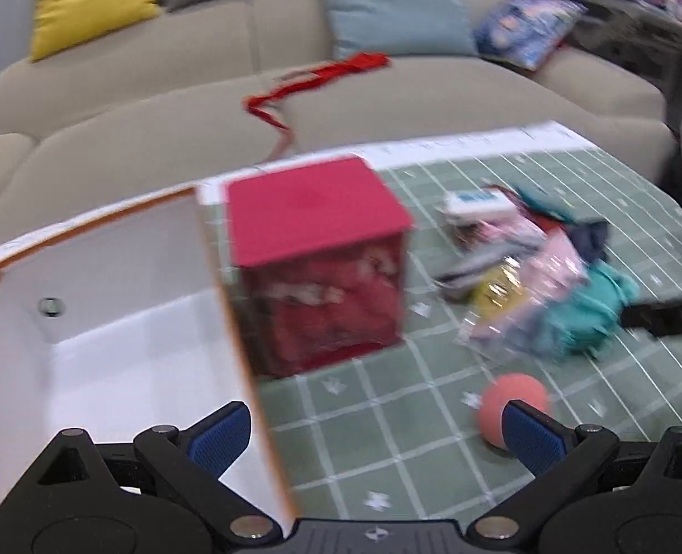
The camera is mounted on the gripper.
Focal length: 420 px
The camera is separated from point (x=432, y=18) by 41.9 inches.
The straight-line distance between point (x=418, y=418) and point (x=494, y=211) is 8.9 inches.
From the lens, point (x=494, y=211) is about 15.8 inches away.
Out of point (x=199, y=543) and point (x=351, y=470), closest to the camera is point (x=199, y=543).
The camera's distance to point (x=610, y=444) comes out to 3.0 inches.
Between point (x=418, y=418) and point (x=239, y=9), the more distant from the lens is point (x=239, y=9).
